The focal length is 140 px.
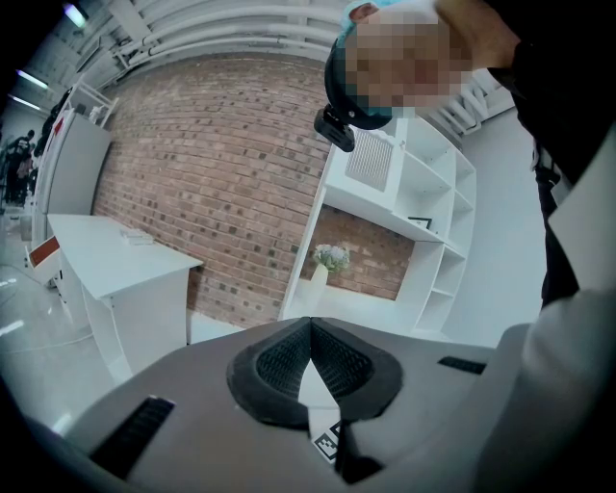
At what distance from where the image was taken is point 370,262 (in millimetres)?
889

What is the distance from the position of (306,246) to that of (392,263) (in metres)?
0.70

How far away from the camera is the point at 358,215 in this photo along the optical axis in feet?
2.52

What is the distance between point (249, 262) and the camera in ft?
2.64

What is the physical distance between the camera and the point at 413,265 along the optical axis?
798 mm

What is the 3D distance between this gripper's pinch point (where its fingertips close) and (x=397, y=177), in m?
0.65

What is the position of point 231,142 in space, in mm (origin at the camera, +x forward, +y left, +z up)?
(728, 480, 636)

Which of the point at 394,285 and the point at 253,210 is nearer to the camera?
the point at 253,210

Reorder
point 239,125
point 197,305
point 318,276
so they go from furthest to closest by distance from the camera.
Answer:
point 197,305 → point 239,125 → point 318,276

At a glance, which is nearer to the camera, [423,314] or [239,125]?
[239,125]

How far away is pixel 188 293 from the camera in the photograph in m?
0.77

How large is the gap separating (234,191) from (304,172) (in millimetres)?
423

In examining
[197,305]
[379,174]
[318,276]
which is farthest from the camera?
[197,305]

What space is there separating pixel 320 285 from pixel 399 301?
0.58 m

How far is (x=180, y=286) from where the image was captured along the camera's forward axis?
592mm

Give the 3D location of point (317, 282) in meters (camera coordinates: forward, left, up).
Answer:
(0.652, -0.037, -0.176)

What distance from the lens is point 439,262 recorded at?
0.61 metres

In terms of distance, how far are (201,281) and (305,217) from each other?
0.76 metres

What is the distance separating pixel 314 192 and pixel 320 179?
0.280 ft

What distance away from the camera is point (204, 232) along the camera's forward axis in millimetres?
758

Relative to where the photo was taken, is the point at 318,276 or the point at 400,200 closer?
the point at 318,276

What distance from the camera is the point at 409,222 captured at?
0.57m

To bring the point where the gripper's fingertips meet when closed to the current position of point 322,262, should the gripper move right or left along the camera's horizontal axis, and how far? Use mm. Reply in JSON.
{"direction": "right", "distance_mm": 54}

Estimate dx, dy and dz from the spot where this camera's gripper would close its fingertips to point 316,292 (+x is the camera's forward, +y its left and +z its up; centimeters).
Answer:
(54.3, -2.5, -16.9)

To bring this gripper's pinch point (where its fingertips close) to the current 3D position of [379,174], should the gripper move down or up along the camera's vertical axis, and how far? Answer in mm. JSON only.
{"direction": "up", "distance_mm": 336}

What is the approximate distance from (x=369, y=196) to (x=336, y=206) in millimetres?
245

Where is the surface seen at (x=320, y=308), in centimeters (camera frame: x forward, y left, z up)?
(72.4, -5.8, -33.8)
